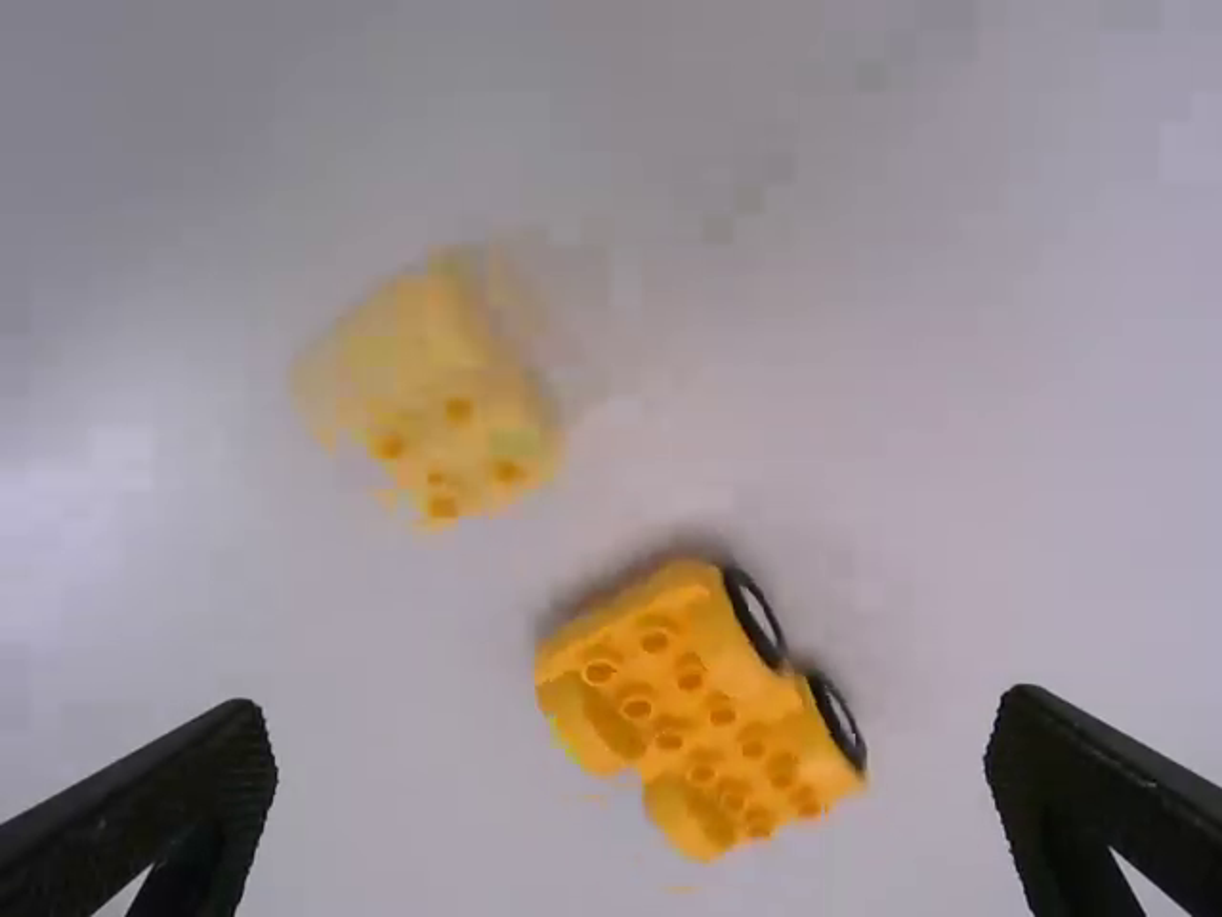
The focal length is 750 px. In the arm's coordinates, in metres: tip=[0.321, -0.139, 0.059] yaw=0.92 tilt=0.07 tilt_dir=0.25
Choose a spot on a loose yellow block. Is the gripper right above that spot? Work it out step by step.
Loose yellow block: at (440, 394)
Going straight down, the gripper lands at: (606, 430)
Gap right in the image ≈ -0.034 m
Gap up in the image ≈ 0.015 m
Image right, in the arm's axes = (cos(yaw), sin(yaw)) = (cos(0.92), sin(0.92)) = (0.606, 0.796)
Image up, in the arm's axes = (-sin(yaw), cos(yaw)) = (-0.796, 0.606)
Move = gap right × image right + gap up × image up = -0.034 × (0.606, 0.796) + 0.015 × (-0.796, 0.606) = (-0.033, -0.018) m
Goal = tip + move = (0.321, -0.139) + (-0.033, -0.018) = (0.288, -0.157) m
Length of the move = √((-0.033)² + (-0.018)²) = 0.038 m
Lined up (within 0.02 m)? 0.038 ≥ 0.02, so no
